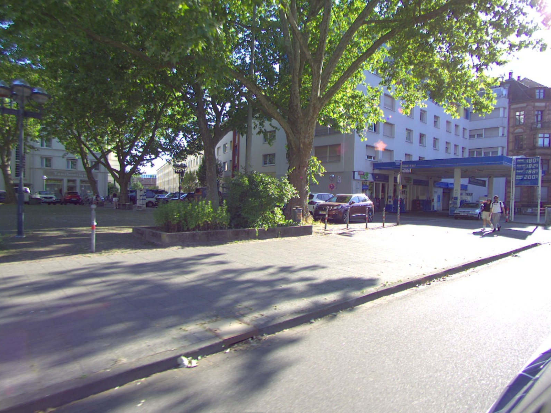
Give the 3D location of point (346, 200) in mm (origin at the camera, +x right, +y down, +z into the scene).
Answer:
(3915, -318, 19243)

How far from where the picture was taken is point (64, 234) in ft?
29.7

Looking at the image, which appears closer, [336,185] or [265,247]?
[265,247]

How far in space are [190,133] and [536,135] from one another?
157 ft

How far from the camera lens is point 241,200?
36.9ft

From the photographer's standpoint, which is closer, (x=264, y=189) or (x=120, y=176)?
(x=264, y=189)

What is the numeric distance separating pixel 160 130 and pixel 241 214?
30.5 metres

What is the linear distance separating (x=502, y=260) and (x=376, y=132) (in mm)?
27320

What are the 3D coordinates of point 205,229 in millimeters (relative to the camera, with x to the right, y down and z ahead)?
(-1961, 614, 9418)

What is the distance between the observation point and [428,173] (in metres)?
43.1

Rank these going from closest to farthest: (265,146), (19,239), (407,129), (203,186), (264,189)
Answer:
(19,239)
(264,189)
(203,186)
(407,129)
(265,146)

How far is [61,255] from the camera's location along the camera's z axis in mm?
6605

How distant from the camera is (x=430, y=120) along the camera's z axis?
44.2m

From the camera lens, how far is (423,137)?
1736 inches

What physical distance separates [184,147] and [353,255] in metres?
29.6

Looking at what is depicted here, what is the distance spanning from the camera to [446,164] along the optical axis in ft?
99.4

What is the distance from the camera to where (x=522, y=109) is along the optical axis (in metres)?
51.3

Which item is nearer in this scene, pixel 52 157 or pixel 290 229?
pixel 290 229

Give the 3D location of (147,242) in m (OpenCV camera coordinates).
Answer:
(-3.28, 0.88, 8.61)

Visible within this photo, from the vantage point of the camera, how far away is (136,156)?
34.0 m

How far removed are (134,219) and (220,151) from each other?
4231 cm

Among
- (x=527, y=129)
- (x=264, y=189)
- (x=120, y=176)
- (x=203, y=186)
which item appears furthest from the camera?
(x=527, y=129)

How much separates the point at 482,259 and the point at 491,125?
52542 millimetres
